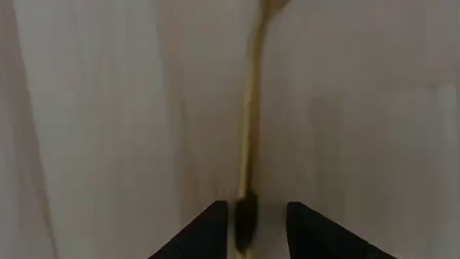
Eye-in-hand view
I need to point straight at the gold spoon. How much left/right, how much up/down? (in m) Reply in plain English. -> You'd go 0.006 m left and 0.008 m down.
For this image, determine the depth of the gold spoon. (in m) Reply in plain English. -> 0.116 m, roughly.
